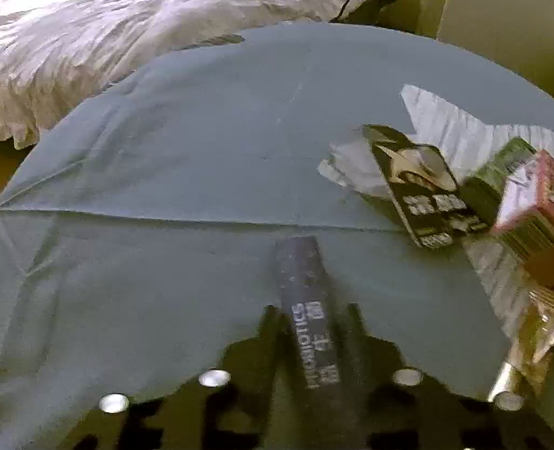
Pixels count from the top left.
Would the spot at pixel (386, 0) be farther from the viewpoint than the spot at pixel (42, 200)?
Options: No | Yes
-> Yes
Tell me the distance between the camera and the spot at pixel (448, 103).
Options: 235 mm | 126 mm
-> 235 mm
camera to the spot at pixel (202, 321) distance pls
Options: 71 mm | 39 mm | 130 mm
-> 130 mm
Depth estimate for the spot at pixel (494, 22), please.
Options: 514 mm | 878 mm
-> 514 mm
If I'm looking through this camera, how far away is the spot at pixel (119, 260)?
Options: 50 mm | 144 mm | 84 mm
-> 144 mm
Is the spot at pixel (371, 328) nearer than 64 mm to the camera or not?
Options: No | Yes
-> No
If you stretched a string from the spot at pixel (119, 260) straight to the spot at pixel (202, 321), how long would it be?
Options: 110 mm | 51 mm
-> 51 mm
